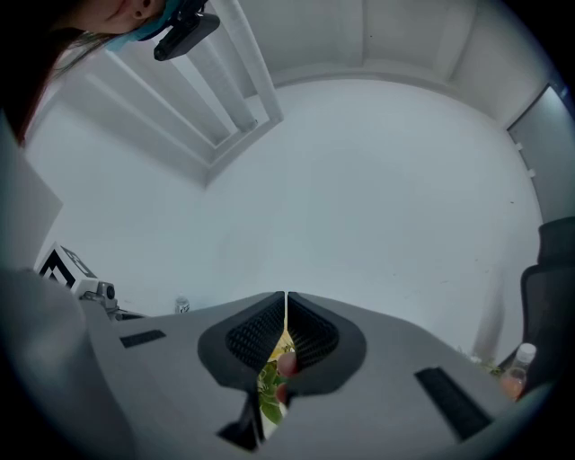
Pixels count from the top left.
The spot at (386, 252) sits 18.6 in from the camera.
Given the spot at (377, 124) and the spot at (367, 267), the farther one from the lens is the spot at (377, 124).
In camera coordinates, the spot at (328, 216) has a depth of 22.2 in.
From the viewpoint of this photo, the spot at (322, 194) is 23.2 in away.
A straight line from the spot at (377, 124) to the spot at (321, 207) would be 24.7 in long.
